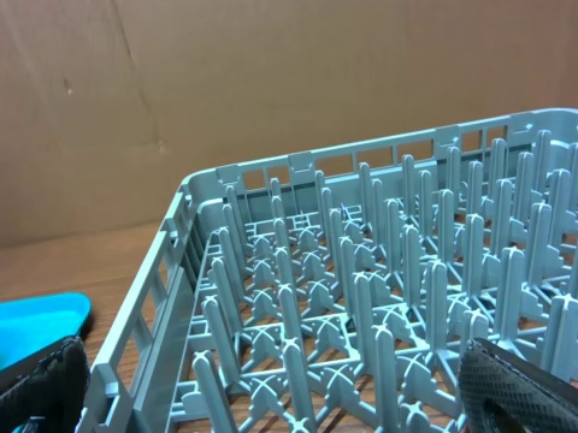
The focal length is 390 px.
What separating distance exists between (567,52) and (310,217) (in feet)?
1.402

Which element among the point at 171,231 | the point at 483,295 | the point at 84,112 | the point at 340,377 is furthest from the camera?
the point at 84,112

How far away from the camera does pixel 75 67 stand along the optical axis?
1.715 ft

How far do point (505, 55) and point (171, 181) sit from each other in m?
0.516

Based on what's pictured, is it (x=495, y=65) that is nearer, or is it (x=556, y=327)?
(x=556, y=327)

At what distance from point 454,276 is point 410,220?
111mm

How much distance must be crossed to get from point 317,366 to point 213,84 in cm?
41.7

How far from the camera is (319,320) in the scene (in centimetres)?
33.8

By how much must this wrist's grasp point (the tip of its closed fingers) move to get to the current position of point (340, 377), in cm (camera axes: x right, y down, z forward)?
(3.8, 7.3, 16.9)

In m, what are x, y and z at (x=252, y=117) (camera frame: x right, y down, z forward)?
(-0.054, -0.146, 0.570)

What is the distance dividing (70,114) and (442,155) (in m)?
0.519

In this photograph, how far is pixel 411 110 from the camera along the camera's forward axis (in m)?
0.577

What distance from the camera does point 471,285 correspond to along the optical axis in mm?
344

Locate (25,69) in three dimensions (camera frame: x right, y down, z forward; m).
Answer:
(-0.364, -0.204, 0.519)

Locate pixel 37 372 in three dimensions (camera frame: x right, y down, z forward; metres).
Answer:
(-0.049, 0.031, 0.074)

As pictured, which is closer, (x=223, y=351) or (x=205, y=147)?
(x=223, y=351)

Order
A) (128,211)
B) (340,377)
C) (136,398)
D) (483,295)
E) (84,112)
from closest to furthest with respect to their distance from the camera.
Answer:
1. (136,398)
2. (340,377)
3. (483,295)
4. (84,112)
5. (128,211)

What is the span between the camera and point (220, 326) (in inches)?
10.70

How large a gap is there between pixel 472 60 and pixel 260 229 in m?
0.377

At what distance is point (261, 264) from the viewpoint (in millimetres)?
436

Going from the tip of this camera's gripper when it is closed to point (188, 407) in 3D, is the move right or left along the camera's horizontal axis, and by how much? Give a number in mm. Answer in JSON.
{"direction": "left", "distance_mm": 68}

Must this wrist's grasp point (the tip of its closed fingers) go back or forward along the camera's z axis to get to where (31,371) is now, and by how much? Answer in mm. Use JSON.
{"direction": "back", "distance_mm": 22}

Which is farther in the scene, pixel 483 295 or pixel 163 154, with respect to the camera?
pixel 163 154

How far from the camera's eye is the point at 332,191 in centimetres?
51.2

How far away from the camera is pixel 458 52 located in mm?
546

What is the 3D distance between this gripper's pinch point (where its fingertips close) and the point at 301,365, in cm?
13.5

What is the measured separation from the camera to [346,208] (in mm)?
512
